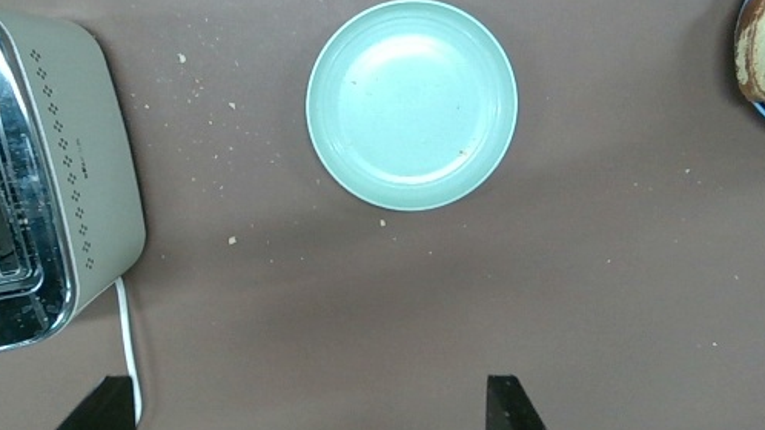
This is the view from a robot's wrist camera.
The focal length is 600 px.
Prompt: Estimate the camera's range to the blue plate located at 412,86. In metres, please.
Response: Approximately 0.572 m.

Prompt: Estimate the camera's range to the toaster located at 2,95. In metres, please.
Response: Approximately 0.395 m.

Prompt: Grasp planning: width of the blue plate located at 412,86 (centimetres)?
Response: Probably around 19.8 cm.

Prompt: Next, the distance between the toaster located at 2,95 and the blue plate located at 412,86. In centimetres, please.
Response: Around 34.3 cm, point to point.

